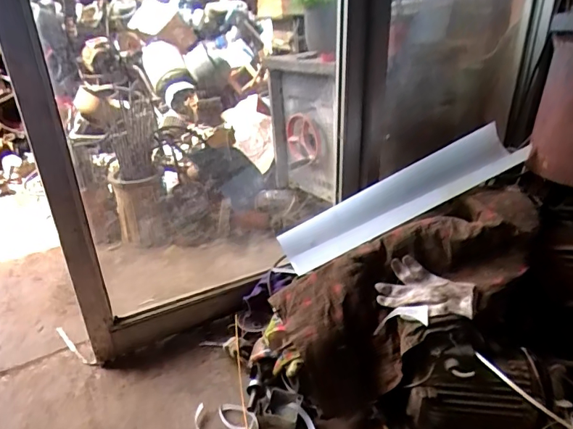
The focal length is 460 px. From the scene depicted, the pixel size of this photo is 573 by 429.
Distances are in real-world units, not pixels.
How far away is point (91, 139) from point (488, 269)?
1.984 metres

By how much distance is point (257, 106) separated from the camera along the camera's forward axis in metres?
1.872

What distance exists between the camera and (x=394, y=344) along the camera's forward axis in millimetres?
936

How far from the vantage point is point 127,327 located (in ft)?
3.682

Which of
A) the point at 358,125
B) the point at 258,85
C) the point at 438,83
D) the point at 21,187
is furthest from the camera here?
the point at 258,85

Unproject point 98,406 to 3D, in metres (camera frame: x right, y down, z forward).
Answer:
(-0.425, 0.433, 1.030)

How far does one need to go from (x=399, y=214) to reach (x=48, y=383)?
0.918m

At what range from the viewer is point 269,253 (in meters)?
1.551

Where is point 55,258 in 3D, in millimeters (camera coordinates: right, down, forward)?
(-794, 151, 1567)

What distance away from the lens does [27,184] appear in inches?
86.23

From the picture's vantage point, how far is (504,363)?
89.2 centimetres

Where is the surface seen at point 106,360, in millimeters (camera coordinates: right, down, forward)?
(-444, 362, 1128)

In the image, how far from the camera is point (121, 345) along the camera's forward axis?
112.7cm

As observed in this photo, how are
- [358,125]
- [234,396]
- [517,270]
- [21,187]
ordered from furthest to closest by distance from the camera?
[21,187] > [358,125] > [234,396] > [517,270]

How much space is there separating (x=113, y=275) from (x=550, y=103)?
1.364 m

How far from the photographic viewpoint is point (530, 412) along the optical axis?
0.865 meters

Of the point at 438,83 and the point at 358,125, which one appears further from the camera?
the point at 438,83

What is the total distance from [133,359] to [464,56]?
1.342 metres

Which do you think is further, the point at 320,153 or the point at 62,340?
the point at 320,153

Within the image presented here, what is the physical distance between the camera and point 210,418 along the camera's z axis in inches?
38.81

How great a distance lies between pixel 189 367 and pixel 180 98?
5.959 ft

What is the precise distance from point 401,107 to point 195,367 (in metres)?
0.874

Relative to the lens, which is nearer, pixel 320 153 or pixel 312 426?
pixel 312 426
